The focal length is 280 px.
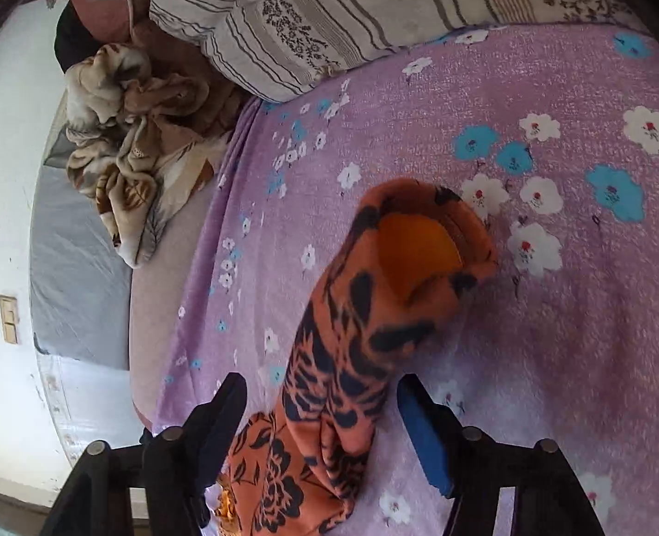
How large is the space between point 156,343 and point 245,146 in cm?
42.9

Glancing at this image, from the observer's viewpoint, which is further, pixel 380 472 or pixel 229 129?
pixel 229 129

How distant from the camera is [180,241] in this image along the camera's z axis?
46.3 cm

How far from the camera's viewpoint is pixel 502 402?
10.0 centimetres

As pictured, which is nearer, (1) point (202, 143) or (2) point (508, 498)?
(2) point (508, 498)

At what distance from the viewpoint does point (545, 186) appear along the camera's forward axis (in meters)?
0.10

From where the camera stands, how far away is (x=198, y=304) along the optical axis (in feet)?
1.52

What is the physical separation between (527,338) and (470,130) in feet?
0.40

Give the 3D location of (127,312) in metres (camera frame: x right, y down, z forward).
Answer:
(-0.495, 0.095, 0.562)

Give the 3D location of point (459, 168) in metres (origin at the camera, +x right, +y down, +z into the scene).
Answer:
(0.075, -0.059, 0.146)

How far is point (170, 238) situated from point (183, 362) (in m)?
0.25

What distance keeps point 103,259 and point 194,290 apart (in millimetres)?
310

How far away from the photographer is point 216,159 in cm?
43.4

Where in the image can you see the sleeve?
(361, 336)

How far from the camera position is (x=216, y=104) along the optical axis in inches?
15.52

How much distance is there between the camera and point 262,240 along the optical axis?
0.37 m

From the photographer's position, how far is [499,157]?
0.12 metres

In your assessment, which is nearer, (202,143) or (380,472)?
(380,472)
